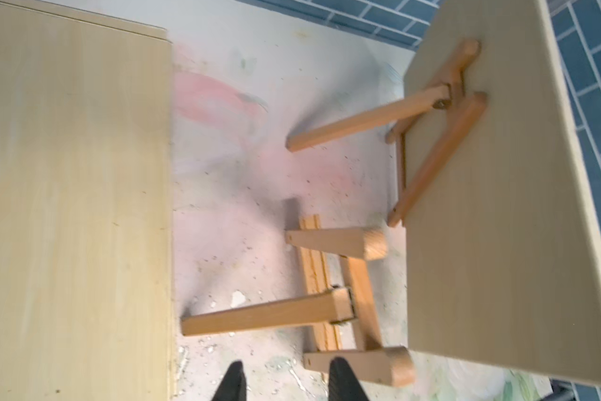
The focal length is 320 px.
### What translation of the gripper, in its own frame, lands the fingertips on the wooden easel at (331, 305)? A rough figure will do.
3 centimetres to the right, 9 centimetres down, 10 centimetres forward

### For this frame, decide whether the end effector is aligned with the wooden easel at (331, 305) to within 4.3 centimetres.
no

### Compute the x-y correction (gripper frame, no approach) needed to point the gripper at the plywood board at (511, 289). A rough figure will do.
18 centimetres to the right, 10 centimetres down

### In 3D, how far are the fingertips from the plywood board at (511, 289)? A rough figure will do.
25 centimetres

